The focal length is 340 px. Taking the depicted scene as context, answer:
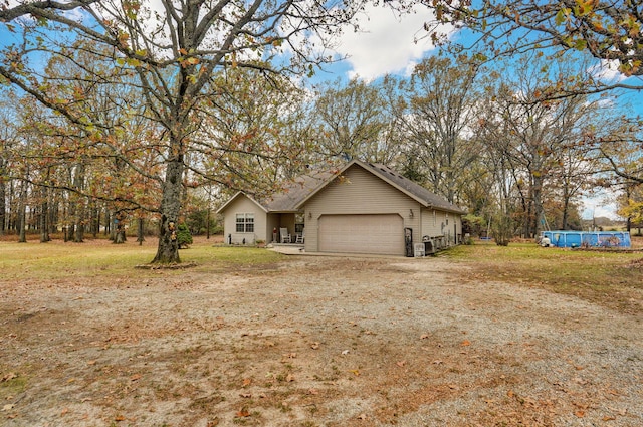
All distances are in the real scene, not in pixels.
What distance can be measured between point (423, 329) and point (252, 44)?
700cm

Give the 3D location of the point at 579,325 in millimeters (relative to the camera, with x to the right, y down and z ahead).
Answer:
(4179, 1808, 5438)

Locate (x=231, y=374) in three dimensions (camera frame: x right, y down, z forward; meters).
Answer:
(-1.00, 1.79, 3.73)

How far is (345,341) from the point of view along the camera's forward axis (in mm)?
4777

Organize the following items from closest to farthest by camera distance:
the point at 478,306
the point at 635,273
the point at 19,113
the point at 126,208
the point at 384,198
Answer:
the point at 478,306 → the point at 635,273 → the point at 126,208 → the point at 384,198 → the point at 19,113

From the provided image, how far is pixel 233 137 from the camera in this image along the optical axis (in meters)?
11.4

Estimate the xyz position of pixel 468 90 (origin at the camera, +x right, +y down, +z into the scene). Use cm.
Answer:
(1149, -957, 2617)

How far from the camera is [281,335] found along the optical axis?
16.6 feet

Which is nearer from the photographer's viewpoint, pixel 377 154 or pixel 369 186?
pixel 369 186

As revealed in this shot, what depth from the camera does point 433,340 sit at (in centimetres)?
478

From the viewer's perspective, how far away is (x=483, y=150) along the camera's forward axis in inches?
1099

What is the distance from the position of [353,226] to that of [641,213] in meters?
12.4

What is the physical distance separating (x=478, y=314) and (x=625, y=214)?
14877 millimetres

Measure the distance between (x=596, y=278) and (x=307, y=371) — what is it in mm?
10143

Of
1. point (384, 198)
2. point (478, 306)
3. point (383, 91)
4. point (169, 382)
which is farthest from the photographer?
point (383, 91)

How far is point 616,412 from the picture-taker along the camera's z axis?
2924 mm

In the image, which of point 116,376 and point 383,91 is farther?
point 383,91

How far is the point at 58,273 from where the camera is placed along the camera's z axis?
1080 centimetres

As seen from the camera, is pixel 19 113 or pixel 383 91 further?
pixel 383 91

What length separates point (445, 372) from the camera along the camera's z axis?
3742 mm

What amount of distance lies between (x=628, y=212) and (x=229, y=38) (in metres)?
17.8

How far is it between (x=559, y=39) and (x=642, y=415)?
4.92 meters

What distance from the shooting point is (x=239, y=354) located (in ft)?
14.2
